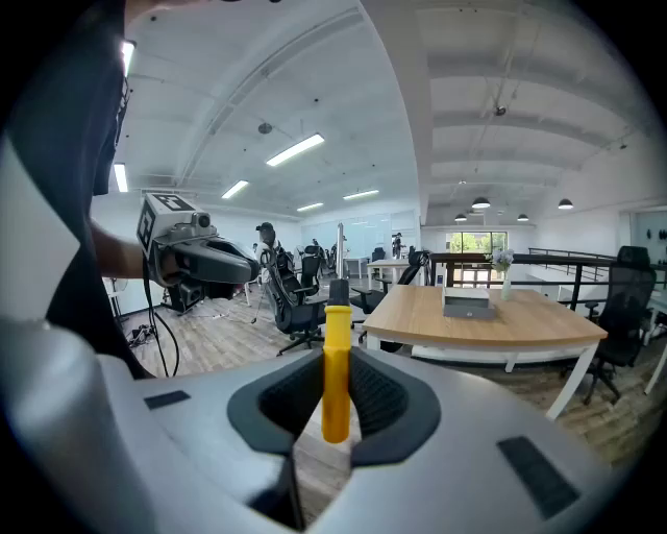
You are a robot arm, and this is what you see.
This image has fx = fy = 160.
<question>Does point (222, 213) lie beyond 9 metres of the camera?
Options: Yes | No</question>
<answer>No</answer>
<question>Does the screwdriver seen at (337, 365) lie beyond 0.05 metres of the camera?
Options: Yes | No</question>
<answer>Yes</answer>
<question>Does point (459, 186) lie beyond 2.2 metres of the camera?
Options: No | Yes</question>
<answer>Yes</answer>
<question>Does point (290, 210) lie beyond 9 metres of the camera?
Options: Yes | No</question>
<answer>No</answer>
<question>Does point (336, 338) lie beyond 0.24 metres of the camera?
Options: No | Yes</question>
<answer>No</answer>
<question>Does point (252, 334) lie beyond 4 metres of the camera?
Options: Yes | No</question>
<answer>No</answer>
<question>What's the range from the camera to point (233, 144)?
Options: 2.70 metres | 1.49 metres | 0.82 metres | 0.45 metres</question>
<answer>2.70 metres</answer>
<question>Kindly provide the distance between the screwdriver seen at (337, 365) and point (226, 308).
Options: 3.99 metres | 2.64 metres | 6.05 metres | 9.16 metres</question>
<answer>3.99 metres</answer>
